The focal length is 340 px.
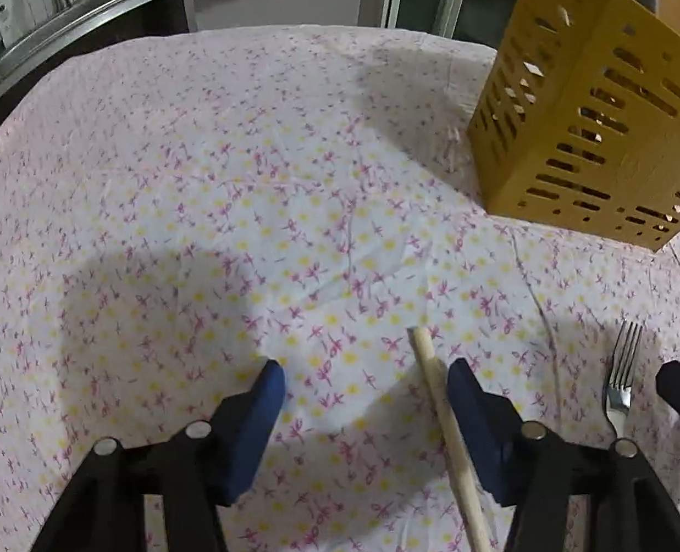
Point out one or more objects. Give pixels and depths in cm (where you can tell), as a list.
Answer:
- yellow slotted utensil holder (611,135): 10.0 cm
- sink (61,25)
- wooden chopstick (452,448): 10.9 cm
- pink floral cloth (199,190): 15.6 cm

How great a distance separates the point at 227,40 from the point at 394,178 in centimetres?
22.2

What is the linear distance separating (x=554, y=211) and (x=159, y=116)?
0.815ft

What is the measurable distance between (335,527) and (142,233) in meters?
0.152

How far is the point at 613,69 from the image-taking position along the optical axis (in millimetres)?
74

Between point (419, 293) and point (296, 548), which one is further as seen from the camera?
point (419, 293)

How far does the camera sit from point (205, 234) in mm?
145

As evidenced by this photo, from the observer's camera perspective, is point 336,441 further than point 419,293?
No

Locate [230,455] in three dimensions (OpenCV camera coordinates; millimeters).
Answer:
(-25, 40, 66)

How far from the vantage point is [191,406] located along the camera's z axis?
0.114 metres

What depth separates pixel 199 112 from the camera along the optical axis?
0.605 feet

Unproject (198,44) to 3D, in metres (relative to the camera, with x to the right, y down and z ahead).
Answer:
(-0.133, -0.209, 0.236)

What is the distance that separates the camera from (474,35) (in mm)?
947

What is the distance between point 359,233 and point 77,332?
5.57 inches

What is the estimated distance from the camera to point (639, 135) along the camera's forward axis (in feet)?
0.309

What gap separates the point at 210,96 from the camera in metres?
0.192

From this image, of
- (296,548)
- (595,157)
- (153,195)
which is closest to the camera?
(296,548)

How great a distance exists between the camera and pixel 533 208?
0.498 ft
